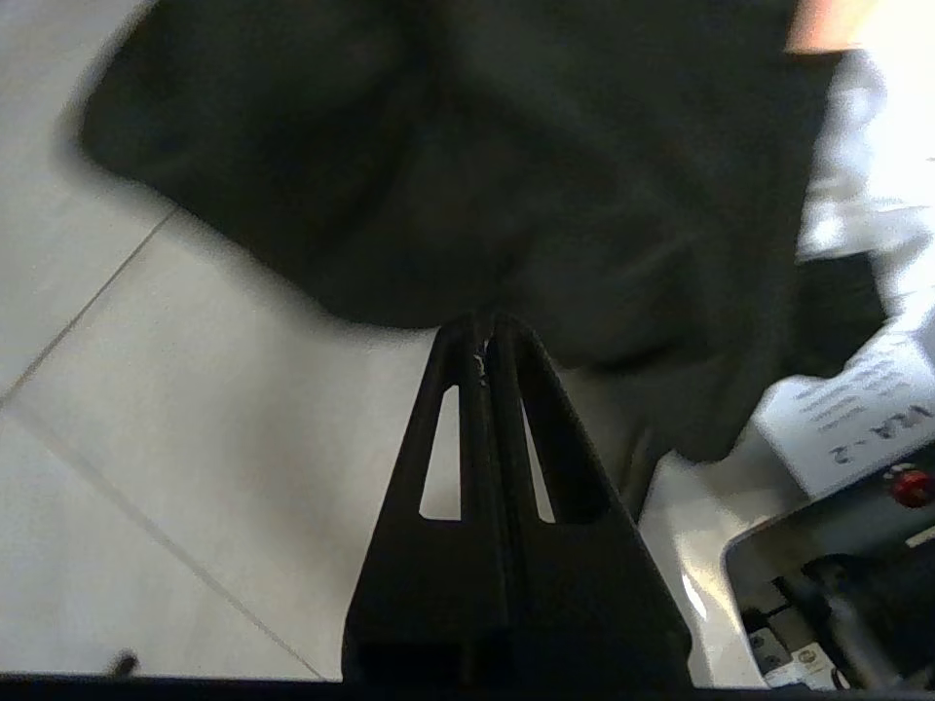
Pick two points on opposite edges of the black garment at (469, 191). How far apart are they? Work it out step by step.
Physical span ≈ 34.1 cm
Endpoints: (81, 139), (797, 236)
Span in the image = √((797 - 81)² + (236 - 139)²) = 723 px
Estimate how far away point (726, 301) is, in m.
0.298
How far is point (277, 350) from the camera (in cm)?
70.1
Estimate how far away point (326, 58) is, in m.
0.274
